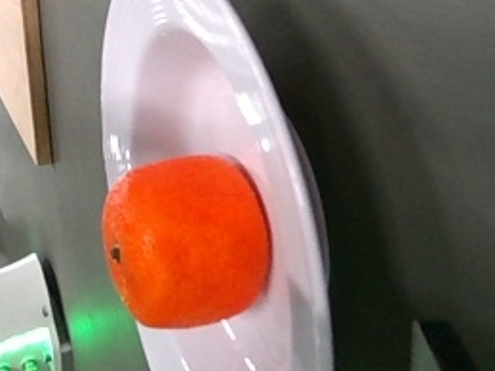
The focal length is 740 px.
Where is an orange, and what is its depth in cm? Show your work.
Location: (183, 221)
Opposite edges: (170, 161), (203, 325)
Apparent size = √((203 - 170)² + (325 - 161)²) = 167 px
True size ≈ 6.3 cm
Depth = focal length × true size / apparent size = 740 × 6.3 / 167 = 27.9 cm
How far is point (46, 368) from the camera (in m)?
0.842
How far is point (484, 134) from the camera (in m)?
0.178
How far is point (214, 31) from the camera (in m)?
0.231
